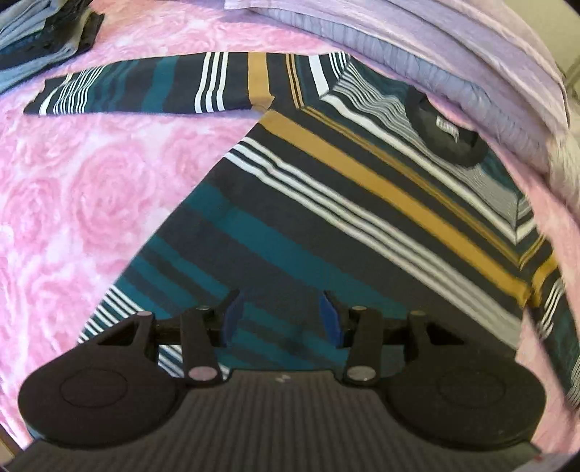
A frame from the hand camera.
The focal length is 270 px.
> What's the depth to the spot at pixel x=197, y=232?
Roughly 23.2 cm from the viewpoint.
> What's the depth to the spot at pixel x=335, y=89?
Roughly 35.5 cm from the viewpoint.
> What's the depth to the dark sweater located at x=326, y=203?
Roughly 27.2 cm from the viewpoint.
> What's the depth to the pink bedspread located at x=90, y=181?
Roughly 23.6 cm from the viewpoint.
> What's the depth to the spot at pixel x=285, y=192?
Roughly 26.7 cm from the viewpoint.
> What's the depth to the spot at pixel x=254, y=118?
Roughly 31.0 cm from the viewpoint.
